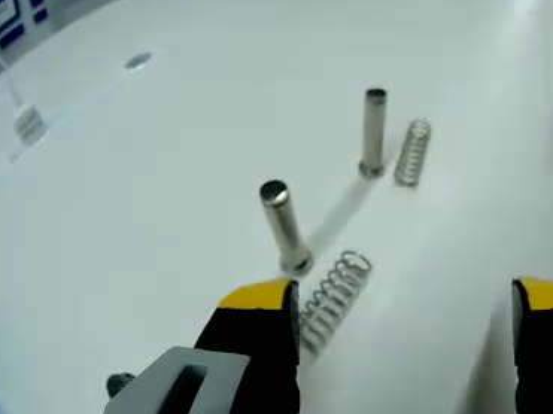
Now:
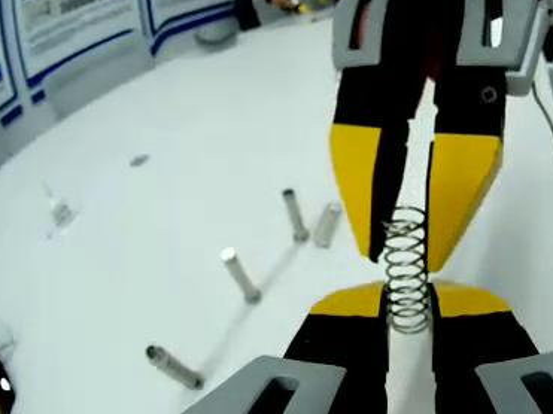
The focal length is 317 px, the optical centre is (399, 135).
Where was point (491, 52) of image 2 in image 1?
moved
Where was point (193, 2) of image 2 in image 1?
out of view
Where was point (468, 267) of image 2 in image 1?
out of view
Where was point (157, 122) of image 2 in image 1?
[168, 24]
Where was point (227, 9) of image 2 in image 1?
out of view
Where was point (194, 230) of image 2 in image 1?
[205, 148]
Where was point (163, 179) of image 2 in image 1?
[167, 82]
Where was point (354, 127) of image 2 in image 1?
moved
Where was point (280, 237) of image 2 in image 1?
[340, 166]
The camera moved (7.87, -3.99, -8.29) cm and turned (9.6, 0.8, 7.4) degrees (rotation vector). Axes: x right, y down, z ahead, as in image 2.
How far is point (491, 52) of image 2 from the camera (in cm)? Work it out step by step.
In image 1: it moved, so can't triangulate
Estimated depth: about 9.5 cm
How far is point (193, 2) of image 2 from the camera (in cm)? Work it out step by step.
In image 1: out of view, so can't triangulate
Estimated depth: about 186.9 cm
